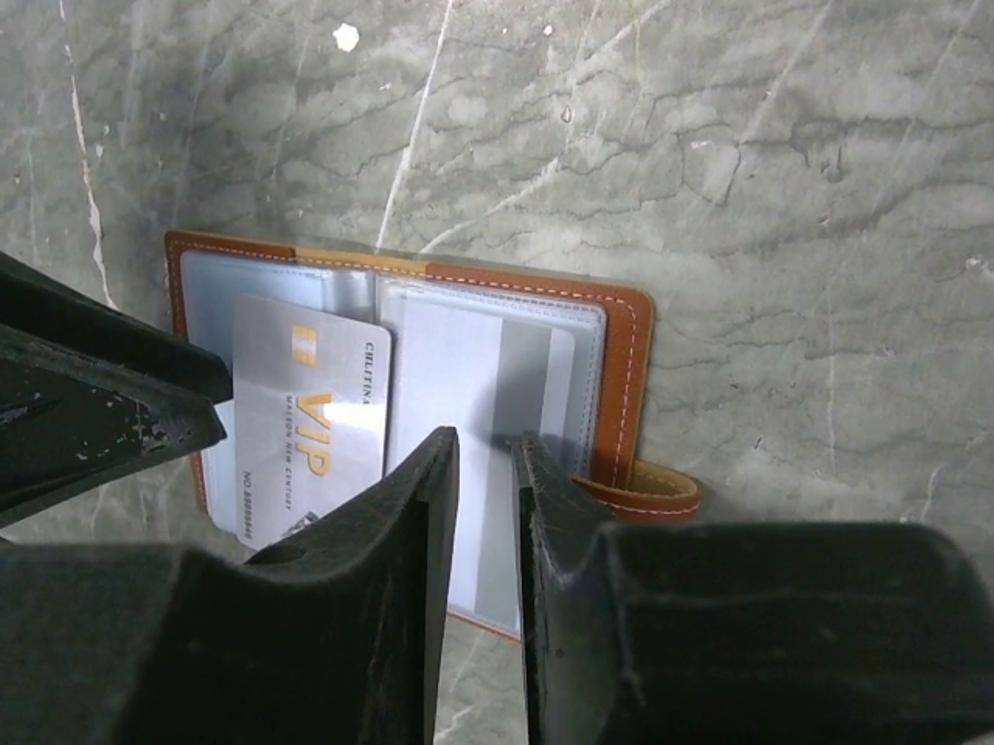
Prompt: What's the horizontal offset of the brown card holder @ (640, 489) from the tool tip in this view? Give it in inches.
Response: right by 1.4 inches

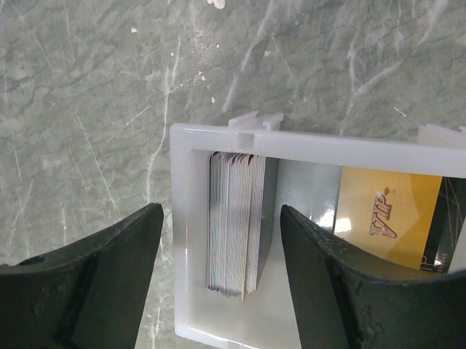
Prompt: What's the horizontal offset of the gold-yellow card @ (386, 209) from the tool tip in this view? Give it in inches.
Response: right by 3.6 inches

